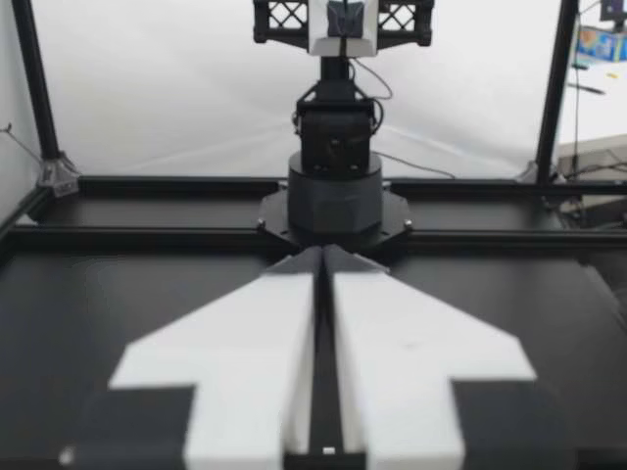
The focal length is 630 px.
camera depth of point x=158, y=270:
74.8 cm
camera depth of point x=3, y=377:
57.2 cm
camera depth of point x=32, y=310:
67.2 cm
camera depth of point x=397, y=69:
92.1 cm
